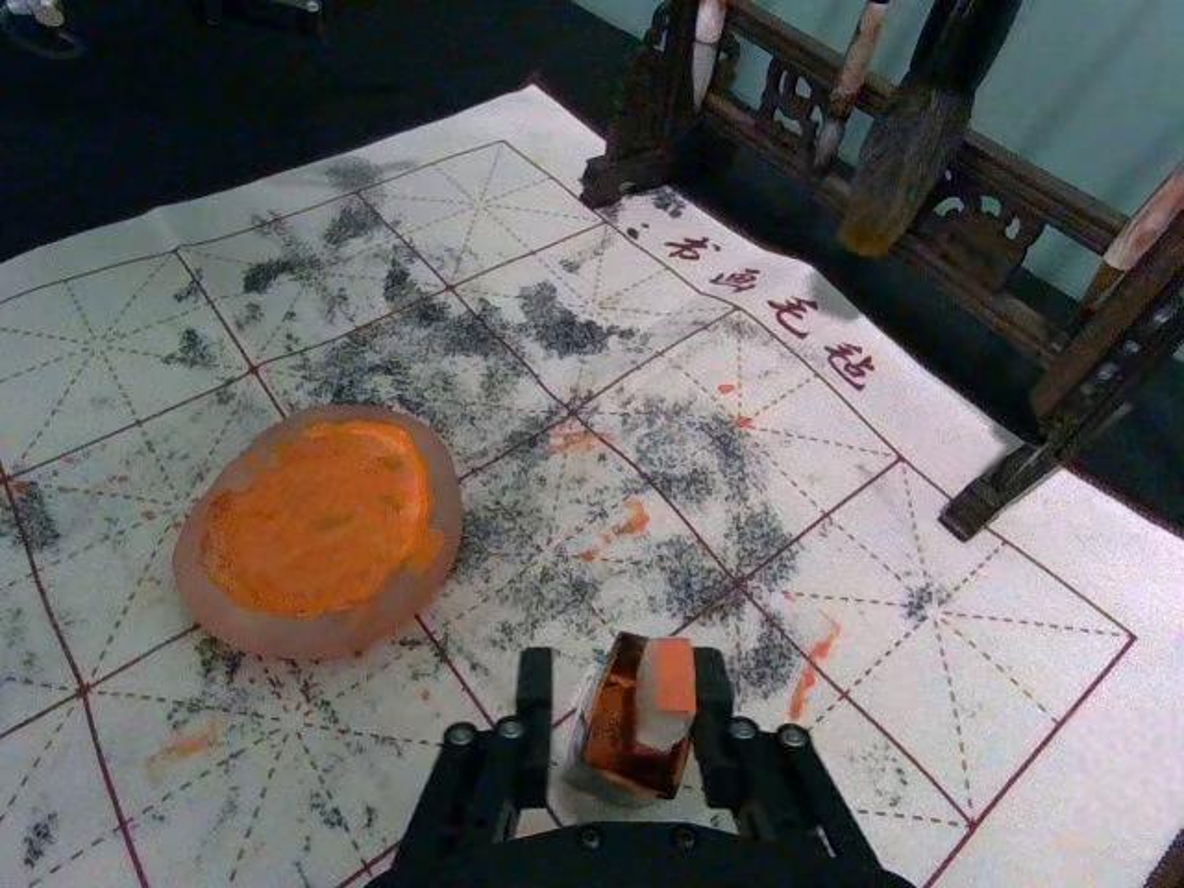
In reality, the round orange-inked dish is 9cm wide.
